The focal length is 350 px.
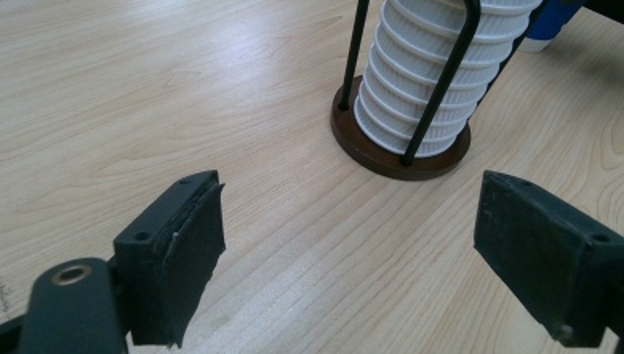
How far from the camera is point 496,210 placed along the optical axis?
0.290 ft

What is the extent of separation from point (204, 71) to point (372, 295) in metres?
0.218

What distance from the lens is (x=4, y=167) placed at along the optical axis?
0.211 metres

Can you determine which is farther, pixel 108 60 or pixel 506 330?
pixel 108 60

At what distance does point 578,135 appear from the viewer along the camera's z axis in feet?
0.968

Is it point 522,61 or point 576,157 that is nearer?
point 576,157

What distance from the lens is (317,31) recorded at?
0.343m

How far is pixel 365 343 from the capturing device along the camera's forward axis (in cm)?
17.6

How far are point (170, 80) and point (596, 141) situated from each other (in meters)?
0.358

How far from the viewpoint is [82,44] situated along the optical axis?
28.9cm

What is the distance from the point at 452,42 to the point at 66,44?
30.2 centimetres

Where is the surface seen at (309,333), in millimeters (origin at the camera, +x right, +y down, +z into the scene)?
(-1, 79, 175)

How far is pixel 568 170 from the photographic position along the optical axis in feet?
0.878

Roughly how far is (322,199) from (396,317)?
3.21 inches

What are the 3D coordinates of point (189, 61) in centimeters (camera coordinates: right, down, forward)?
(-10.4, -9.8, 29.1)

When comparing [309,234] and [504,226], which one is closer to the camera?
[504,226]

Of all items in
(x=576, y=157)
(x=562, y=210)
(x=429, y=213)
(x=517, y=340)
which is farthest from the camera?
(x=576, y=157)

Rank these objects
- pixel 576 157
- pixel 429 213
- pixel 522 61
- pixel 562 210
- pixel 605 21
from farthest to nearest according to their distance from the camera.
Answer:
pixel 605 21, pixel 522 61, pixel 576 157, pixel 429 213, pixel 562 210

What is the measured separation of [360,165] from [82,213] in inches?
6.89

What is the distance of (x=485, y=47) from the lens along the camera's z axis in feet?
0.566

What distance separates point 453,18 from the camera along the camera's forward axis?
163mm

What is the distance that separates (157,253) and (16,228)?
183 millimetres

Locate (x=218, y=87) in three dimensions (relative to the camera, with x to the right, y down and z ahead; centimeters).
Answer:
(-7.5, -7.2, 27.7)
